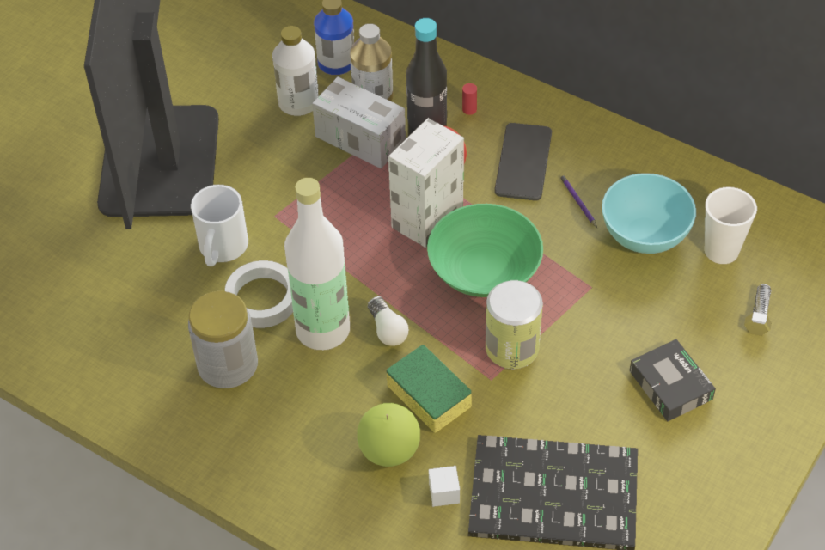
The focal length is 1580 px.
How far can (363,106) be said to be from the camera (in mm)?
2359

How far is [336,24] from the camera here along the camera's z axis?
7.984 feet

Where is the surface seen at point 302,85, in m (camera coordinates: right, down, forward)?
(-0.167, -0.289, 2.405)

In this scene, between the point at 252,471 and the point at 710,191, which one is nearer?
the point at 252,471

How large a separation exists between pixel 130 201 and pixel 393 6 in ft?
2.79

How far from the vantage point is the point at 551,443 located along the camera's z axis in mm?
2066

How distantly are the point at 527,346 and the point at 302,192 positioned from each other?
1.266ft

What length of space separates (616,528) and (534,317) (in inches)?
11.61

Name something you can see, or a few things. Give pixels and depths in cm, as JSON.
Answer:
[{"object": "cylinder", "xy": [469, 99], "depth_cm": 242.0}]

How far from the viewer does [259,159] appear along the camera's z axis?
2.40 m

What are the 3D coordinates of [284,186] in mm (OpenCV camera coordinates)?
(-192, -134, 2366)

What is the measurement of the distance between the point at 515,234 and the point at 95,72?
66.6 centimetres

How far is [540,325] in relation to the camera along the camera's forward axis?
2110 mm

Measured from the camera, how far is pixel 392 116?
234.6cm

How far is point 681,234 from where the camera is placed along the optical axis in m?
2.22

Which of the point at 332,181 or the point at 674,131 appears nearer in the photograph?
the point at 332,181

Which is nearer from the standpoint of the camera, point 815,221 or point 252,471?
point 252,471

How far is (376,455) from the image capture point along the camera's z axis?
2.02 m
